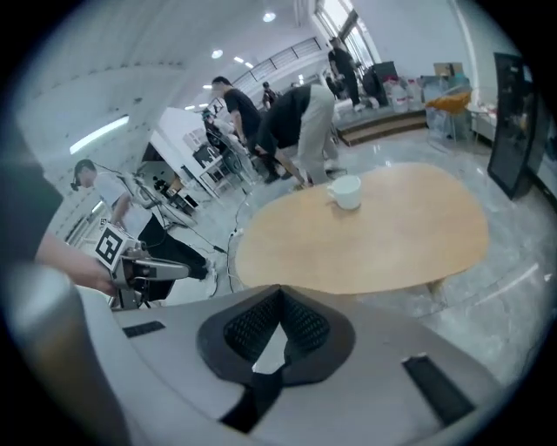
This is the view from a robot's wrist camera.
<question>Find the distance between the point at [197, 217] and the tabletop near [373, 230]. Measure in mm. Leave out the unit.</question>
<answer>3900</answer>
<question>If I'm looking through this camera, how far away is the tabletop near [373, 230] (mm)? Leave out the unit.</question>
<answer>384</answer>
<question>How far is the point at [348, 179] from me, looking through this camera (mm)? Leave out the unit.</question>
<answer>489</answer>
<question>As seen in the photo, which lies farther from the camera: the point at [258, 192] or the point at [282, 155]?</question>
<answer>point at [258, 192]</answer>
